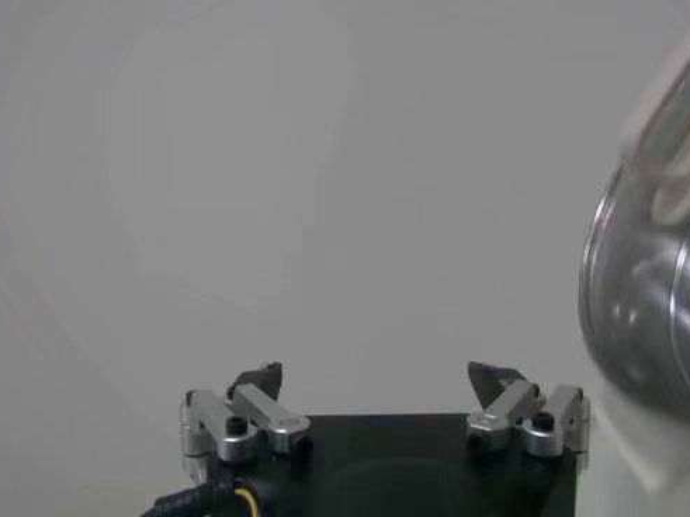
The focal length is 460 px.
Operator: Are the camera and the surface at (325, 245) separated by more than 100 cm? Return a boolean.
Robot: false
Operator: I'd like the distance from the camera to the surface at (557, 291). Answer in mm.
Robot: about 562 mm
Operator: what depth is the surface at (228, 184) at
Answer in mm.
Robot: about 588 mm
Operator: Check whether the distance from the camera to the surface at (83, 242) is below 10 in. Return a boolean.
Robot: false
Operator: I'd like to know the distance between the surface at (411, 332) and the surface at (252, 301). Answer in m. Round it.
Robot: about 0.21 m
